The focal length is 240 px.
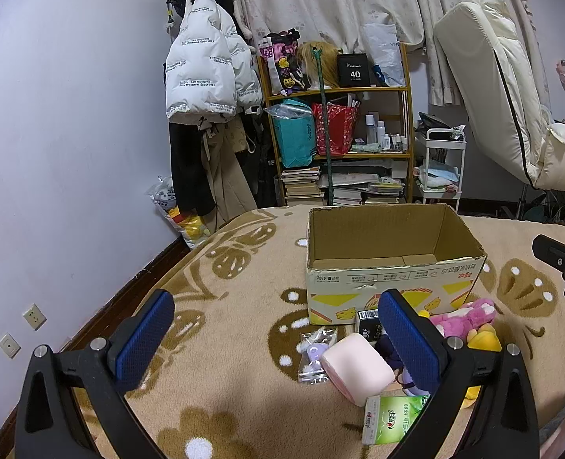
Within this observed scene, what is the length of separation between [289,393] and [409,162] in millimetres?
1143

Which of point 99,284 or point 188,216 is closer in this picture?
point 99,284

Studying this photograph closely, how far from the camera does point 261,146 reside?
4.207 ft

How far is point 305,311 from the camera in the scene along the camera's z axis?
0.35 m

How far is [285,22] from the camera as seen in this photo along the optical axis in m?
0.96

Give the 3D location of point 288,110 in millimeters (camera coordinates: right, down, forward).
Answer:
(31, -547, 1025)

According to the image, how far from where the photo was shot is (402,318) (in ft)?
0.27

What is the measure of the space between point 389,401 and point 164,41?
5.733 feet

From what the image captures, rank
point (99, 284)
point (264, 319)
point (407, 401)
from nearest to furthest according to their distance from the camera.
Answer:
point (407, 401) < point (264, 319) < point (99, 284)

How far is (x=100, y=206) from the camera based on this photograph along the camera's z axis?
0.89 m

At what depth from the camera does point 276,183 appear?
1.27m

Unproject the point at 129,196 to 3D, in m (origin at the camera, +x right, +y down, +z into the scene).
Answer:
(-0.760, -0.160, 1.031)

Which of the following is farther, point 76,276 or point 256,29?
point 256,29

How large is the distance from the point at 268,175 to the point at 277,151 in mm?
172

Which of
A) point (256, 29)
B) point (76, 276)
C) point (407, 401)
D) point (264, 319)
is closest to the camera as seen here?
point (407, 401)

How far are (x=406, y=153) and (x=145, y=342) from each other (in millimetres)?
1219

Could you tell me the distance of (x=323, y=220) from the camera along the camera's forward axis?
0.39 m

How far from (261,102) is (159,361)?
3.502 feet

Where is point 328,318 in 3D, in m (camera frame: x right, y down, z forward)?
(0.063, 0.121, 0.311)

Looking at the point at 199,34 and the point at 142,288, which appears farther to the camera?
the point at 142,288

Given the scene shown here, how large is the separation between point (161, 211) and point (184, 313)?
0.98 meters

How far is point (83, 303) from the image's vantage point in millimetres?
805

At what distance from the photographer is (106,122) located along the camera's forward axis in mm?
847
